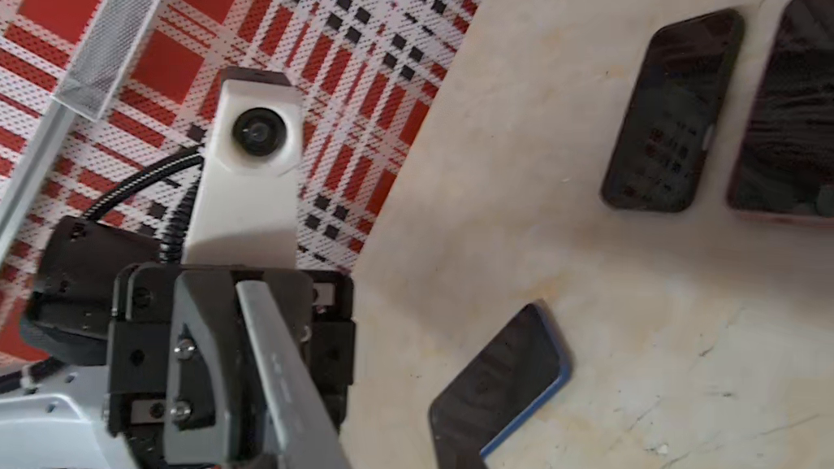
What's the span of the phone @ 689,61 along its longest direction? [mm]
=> It comes to about 150 mm.
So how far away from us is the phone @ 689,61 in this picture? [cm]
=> Around 41.3 cm.
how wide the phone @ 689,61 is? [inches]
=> Somewhere near 2.6 in.
